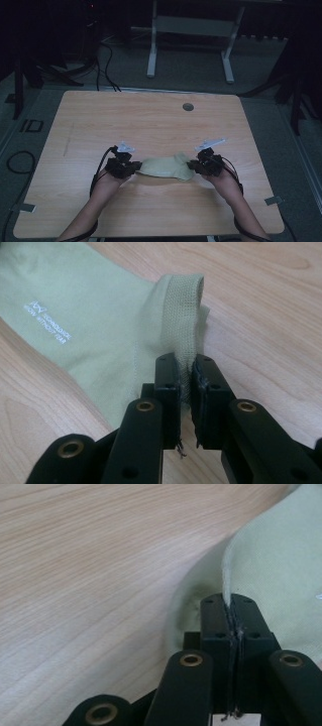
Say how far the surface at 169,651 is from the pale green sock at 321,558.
10.6 cm
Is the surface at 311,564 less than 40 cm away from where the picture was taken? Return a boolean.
true
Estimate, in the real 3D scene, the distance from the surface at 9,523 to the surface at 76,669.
9.3 cm
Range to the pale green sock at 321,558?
15.0 cm
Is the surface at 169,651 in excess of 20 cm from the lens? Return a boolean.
false
